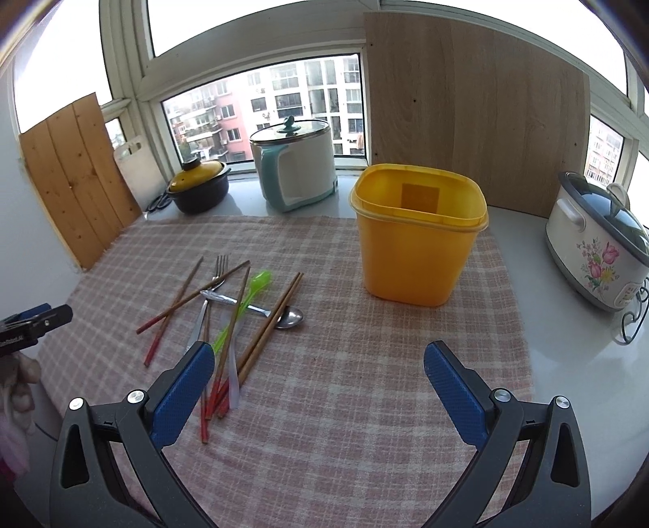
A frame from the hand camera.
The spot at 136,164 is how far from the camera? Approximately 569 millimetres.
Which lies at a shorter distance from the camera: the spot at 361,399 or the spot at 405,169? The spot at 361,399.
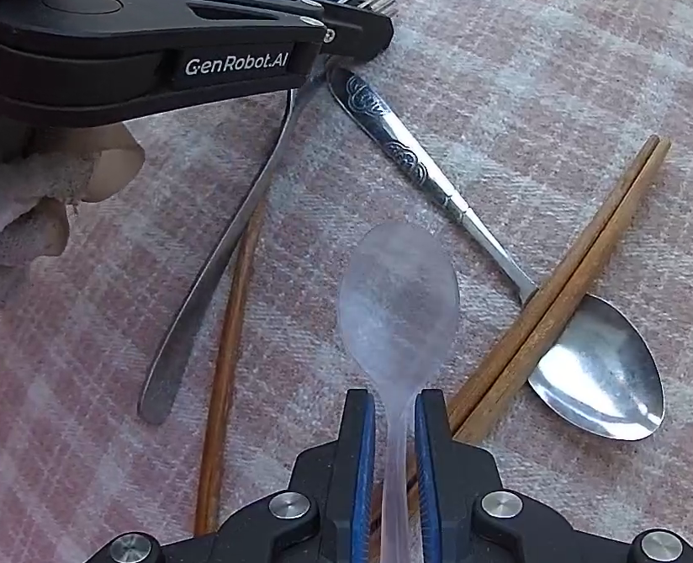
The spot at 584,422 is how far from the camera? Approximately 125 millimetres.
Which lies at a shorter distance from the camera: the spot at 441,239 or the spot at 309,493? The spot at 309,493.
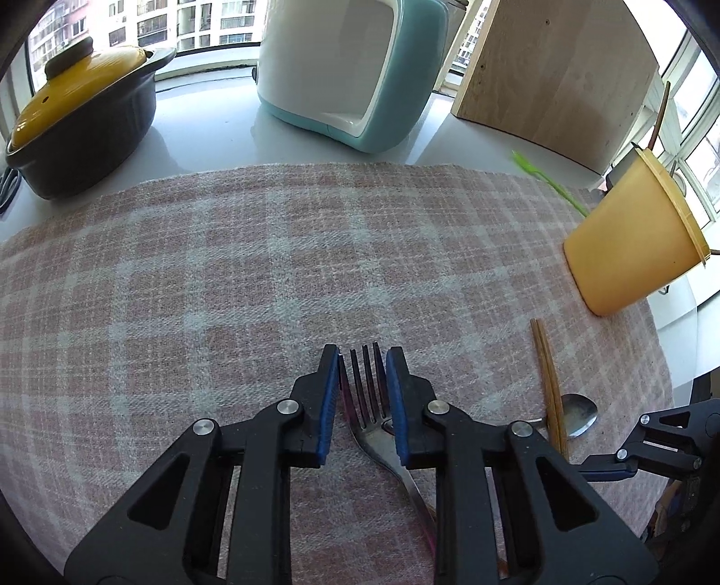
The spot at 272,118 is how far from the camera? Approximately 209 millimetres.
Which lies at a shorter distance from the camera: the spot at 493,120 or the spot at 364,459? The spot at 364,459.
